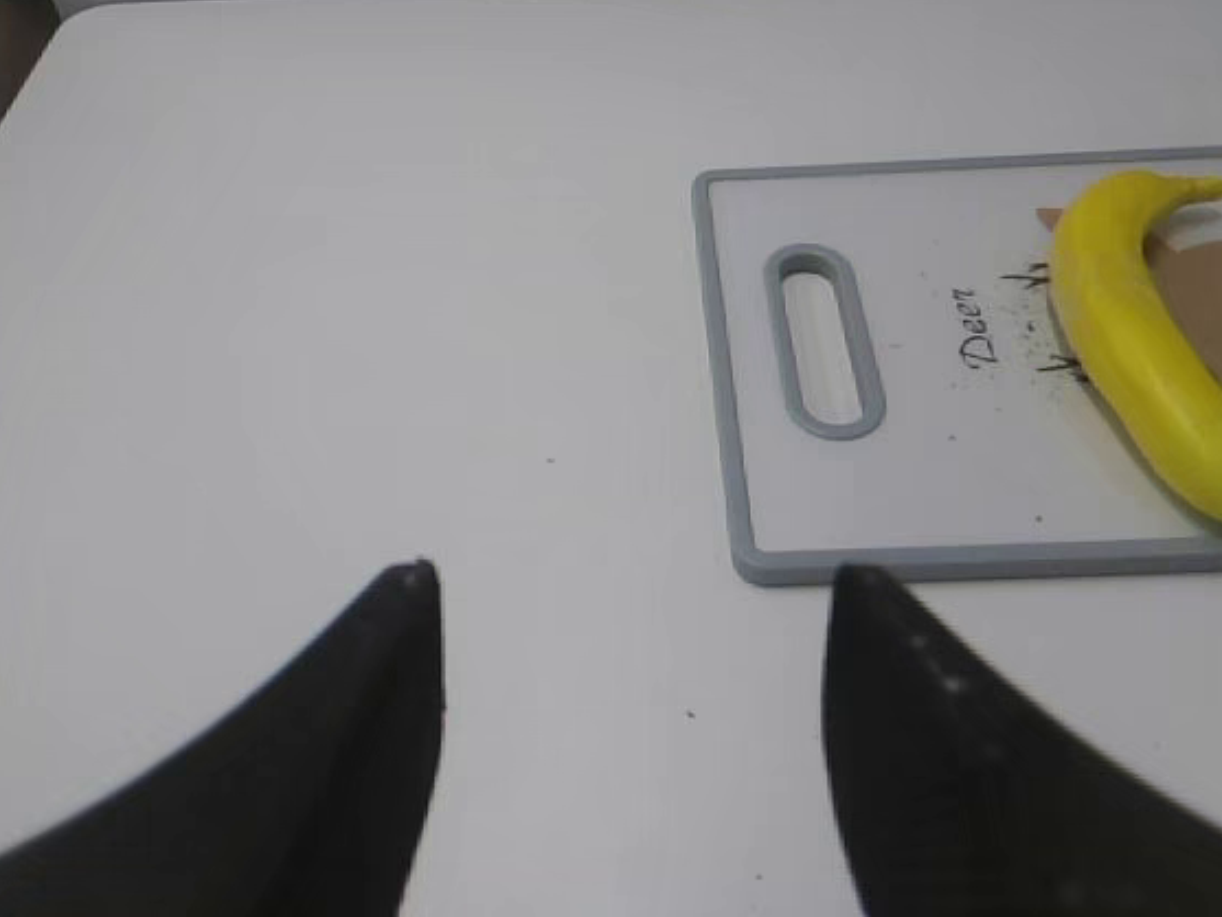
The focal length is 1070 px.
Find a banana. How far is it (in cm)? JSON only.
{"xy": [1141, 363], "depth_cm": 40.9}
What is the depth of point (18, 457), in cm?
43.9
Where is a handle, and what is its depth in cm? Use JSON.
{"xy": [790, 259], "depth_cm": 49.4}
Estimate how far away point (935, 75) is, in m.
0.60
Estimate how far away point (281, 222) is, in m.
0.53
